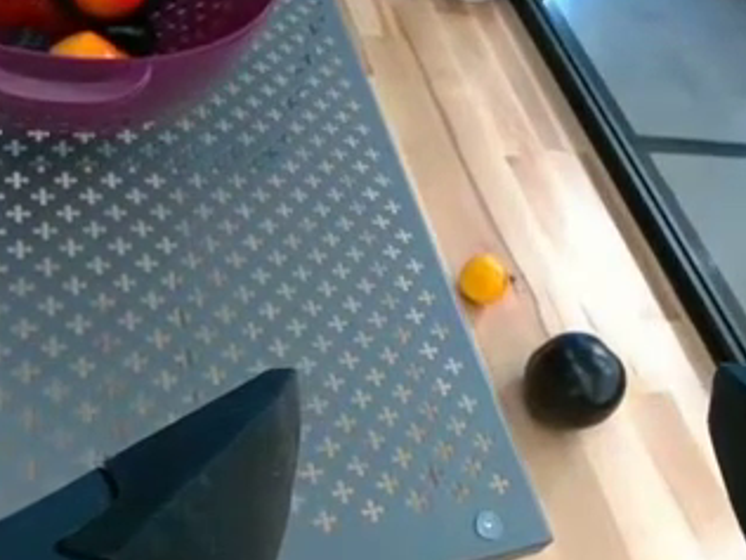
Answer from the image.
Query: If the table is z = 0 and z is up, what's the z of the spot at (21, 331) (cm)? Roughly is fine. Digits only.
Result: 13
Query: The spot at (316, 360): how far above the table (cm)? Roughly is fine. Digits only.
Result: 13
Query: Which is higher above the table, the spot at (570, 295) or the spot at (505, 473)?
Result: spot at (505, 473)
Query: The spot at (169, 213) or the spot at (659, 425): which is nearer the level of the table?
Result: spot at (659, 425)
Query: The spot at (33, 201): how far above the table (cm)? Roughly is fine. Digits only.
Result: 13
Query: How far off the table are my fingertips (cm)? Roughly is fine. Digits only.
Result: 28
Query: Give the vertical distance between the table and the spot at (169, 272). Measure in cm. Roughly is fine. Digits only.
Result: 13
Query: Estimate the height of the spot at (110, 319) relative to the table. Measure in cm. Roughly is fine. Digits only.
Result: 13
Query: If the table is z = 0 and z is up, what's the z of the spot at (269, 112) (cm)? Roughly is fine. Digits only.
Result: 13
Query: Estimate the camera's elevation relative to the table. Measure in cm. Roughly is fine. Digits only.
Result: 37
